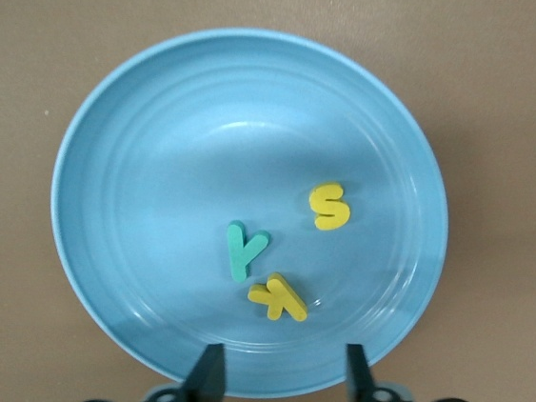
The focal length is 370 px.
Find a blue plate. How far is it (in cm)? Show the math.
Position in the image: (214, 129)
Endpoints: (58, 157), (441, 266)
Apparent size = sqrt((441 - 58)**2 + (266 - 157)**2) = 398 px
Real size ~ 19.2 cm
Depth = focal length * real size / apparent size = 370 * 19.2 / 398 = 17.8 cm
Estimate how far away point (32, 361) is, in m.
0.244
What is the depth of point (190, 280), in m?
0.216
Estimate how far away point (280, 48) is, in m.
0.160
